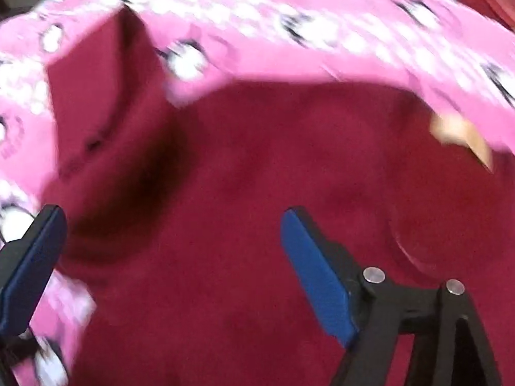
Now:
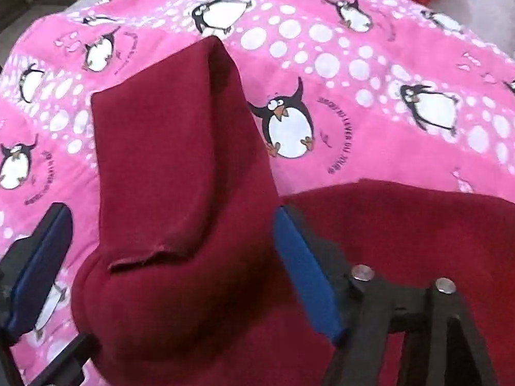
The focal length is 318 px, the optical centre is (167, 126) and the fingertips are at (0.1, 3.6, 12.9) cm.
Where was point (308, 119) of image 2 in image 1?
[202, 52]
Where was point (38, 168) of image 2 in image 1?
[11, 129]
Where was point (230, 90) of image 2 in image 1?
[139, 42]
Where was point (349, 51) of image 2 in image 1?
[238, 0]
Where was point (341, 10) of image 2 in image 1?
out of view
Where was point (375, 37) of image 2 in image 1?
out of view
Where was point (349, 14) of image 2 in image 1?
out of view
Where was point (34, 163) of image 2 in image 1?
[8, 127]
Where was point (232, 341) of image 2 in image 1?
[156, 219]
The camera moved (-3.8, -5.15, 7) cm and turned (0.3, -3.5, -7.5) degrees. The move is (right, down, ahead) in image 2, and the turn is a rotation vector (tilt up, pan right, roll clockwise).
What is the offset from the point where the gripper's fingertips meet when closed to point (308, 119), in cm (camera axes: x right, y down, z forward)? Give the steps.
Same point in image 1: (202, 52)
Lens distortion: too large to triangulate
Depth by eye ≈ 18.9 cm
Right of the camera ≈ 9.0 cm
Down from the camera ≈ -0.4 cm
From the fingertips = (right, down, depth) − fingertips = (9.0, -0.4, 18.9) − (0.1, 3.6, 12.9) = (8.9, -4.0, 6.0) cm
Would the fingertips close on that exact spot? no
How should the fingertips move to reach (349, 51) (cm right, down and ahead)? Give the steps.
Same point in image 1: (238, 0)
Lens distortion: too large to triangulate
Depth by eye ≈ 21.0 cm
Right of the camera ≈ 14.0 cm
Down from the camera ≈ -5.8 cm
From the fingertips = (right, down, depth) − fingertips = (14.0, -5.8, 21.0) − (0.1, 3.6, 12.9) = (13.9, -9.4, 8.1) cm
Would the fingertips close on that exact spot? no
